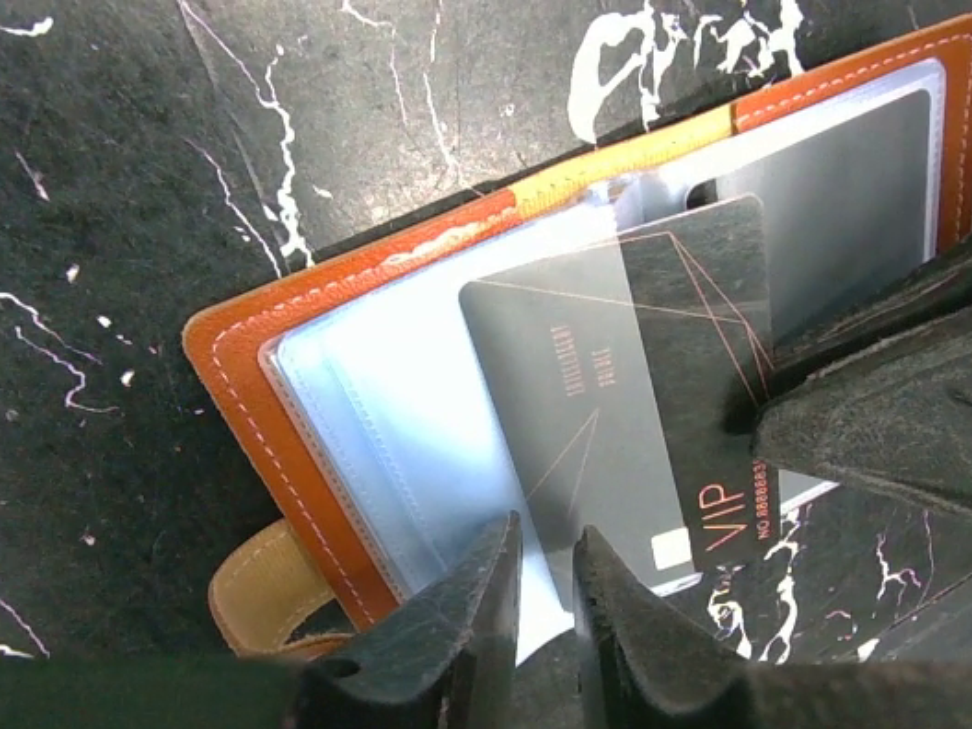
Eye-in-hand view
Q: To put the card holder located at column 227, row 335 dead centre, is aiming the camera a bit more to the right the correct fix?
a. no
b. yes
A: a.
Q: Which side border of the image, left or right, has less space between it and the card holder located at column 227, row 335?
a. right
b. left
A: b.
